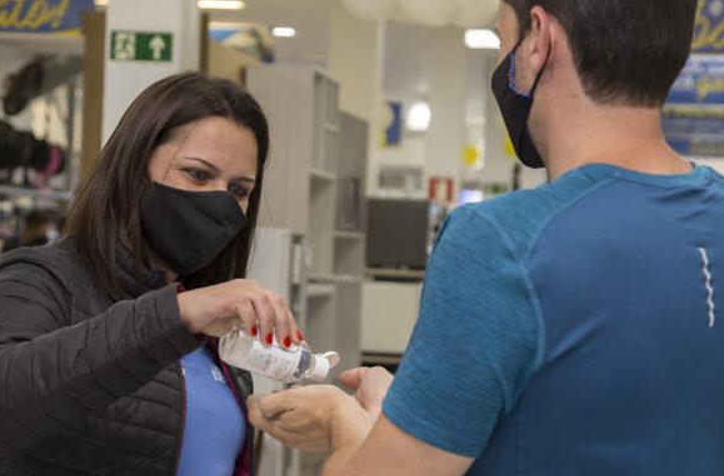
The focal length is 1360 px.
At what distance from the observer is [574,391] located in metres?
1.30

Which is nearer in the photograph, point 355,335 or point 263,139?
point 263,139

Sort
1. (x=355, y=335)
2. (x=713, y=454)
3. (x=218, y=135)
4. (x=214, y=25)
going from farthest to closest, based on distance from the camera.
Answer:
1. (x=214, y=25)
2. (x=355, y=335)
3. (x=218, y=135)
4. (x=713, y=454)

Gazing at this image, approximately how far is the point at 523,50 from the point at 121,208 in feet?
2.88

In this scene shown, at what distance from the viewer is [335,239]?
26.2ft

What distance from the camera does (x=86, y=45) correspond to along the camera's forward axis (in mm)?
6476

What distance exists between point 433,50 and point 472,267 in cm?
1378

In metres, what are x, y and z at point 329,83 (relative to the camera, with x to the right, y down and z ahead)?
(-0.17, -0.81, 7.14)

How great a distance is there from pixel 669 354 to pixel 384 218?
9474 mm

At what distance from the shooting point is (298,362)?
174 centimetres

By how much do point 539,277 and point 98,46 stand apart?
5393 mm

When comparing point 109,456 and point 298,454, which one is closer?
point 109,456

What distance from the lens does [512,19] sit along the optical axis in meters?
1.45

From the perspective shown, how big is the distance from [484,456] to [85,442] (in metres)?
0.74

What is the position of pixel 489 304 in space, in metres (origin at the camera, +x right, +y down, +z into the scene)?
(0.12, 0.06, 1.27)

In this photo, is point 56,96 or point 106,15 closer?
point 106,15

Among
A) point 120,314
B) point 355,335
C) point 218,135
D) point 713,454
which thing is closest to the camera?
point 713,454

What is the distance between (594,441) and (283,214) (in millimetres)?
5473

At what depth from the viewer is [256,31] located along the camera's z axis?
11.9 meters

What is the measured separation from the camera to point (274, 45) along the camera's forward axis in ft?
56.3

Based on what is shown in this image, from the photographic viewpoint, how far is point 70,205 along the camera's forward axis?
7.21 feet

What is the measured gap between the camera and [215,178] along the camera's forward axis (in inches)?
85.5

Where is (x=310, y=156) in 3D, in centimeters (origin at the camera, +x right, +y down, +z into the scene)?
(-26, -41, 683)
